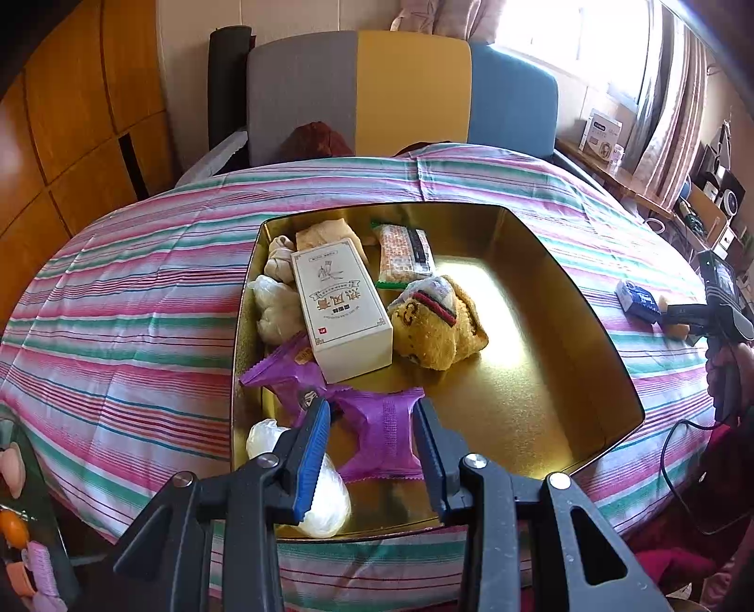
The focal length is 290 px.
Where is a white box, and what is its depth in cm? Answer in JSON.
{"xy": [340, 306], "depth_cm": 19.0}
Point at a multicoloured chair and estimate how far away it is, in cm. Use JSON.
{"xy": [401, 94], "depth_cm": 70.1}
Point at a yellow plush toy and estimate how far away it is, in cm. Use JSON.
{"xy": [438, 325], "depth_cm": 18.6}
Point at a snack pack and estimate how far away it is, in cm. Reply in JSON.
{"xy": [403, 252], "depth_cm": 24.7}
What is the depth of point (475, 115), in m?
0.73
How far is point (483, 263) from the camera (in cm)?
30.6
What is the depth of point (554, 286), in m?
0.24
